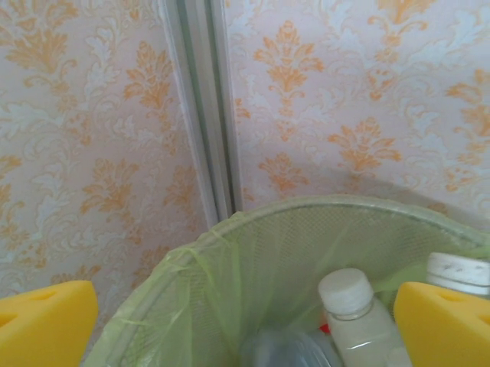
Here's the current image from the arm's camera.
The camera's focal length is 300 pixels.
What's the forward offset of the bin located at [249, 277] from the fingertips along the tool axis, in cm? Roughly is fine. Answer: 11
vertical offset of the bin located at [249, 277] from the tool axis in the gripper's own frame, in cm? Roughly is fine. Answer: 10 down
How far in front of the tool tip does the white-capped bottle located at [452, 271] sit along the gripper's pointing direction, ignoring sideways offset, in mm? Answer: 70
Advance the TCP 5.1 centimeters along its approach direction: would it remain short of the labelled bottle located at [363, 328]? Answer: yes
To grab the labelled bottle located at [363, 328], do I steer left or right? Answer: right
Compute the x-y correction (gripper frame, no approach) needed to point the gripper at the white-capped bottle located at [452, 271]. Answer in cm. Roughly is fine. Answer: 12 to the right, 5 down
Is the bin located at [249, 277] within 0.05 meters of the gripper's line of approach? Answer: no
